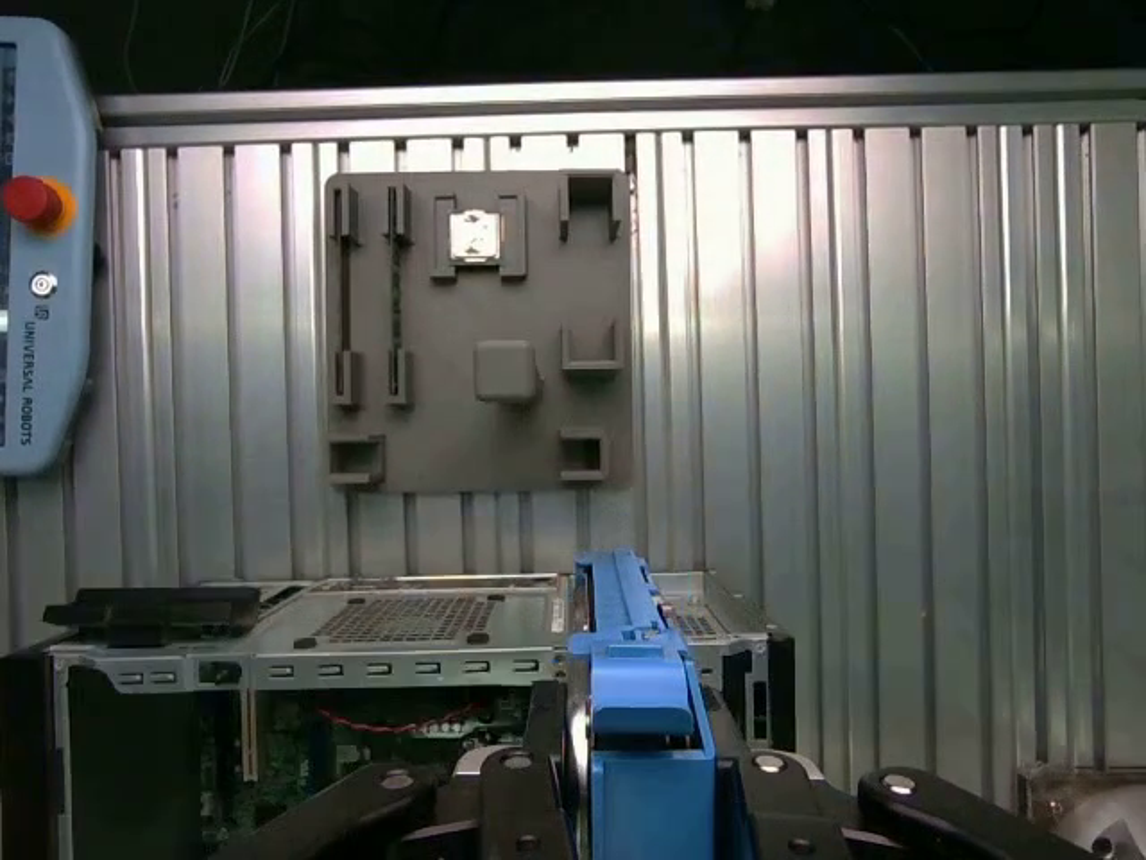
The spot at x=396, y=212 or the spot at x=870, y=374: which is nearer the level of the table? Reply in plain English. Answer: It's the spot at x=870, y=374.
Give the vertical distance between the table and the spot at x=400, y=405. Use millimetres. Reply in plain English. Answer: It's 17 mm up.
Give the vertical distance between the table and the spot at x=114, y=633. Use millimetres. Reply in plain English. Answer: Its height is 155 mm.
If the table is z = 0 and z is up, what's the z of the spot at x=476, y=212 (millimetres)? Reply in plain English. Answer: Its height is 21 mm.
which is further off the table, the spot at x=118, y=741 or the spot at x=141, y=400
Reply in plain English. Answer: It's the spot at x=118, y=741.
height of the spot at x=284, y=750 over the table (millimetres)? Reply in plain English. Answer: Its height is 15 mm.
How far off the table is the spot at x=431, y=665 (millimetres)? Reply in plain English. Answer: Its height is 169 mm.
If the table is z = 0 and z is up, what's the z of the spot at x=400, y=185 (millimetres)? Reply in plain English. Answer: Its height is 29 mm.
